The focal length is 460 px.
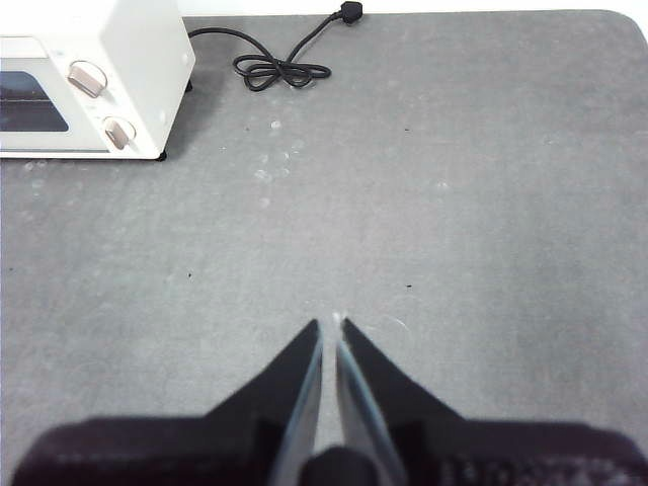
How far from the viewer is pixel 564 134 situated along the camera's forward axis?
60.2 cm

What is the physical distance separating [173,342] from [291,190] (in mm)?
227

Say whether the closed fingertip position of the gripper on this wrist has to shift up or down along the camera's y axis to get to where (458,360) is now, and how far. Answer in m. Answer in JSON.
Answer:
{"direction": "down", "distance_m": 0.091}

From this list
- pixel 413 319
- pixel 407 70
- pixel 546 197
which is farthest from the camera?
pixel 407 70

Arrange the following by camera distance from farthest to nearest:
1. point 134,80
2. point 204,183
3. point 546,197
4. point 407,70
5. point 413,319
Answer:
point 407,70 > point 204,183 > point 546,197 > point 134,80 > point 413,319

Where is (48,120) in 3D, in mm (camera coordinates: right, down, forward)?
(-333, -142, 538)

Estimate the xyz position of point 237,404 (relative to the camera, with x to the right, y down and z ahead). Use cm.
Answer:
(-1.7, 2.9, 8.3)

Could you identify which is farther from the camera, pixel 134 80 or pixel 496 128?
pixel 496 128

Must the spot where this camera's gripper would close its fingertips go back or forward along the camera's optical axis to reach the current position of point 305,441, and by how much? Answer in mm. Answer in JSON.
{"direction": "back", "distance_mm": 35}

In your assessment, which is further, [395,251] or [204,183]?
[204,183]

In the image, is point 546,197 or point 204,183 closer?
point 546,197

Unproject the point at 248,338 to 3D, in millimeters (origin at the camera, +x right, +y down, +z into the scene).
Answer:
(-86, 100, 470)

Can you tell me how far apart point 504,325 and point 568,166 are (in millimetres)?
240

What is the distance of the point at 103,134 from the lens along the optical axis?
541 mm

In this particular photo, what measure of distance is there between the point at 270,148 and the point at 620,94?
0.491 meters

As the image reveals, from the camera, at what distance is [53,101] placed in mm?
509

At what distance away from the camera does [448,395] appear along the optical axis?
1.411 feet

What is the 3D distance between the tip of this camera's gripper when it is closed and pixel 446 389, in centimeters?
33.8

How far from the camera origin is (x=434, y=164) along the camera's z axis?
0.586 metres

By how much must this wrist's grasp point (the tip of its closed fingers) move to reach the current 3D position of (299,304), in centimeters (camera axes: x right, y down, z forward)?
(-3.5, 4.1, 35.5)

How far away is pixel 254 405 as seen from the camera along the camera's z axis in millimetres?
82

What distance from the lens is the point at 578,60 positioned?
26.89 inches

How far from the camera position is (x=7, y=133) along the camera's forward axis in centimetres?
56.3

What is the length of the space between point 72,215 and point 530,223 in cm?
55.1

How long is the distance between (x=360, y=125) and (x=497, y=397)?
1.266ft

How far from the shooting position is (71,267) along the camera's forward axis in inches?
20.69

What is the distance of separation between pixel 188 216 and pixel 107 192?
4.62 inches
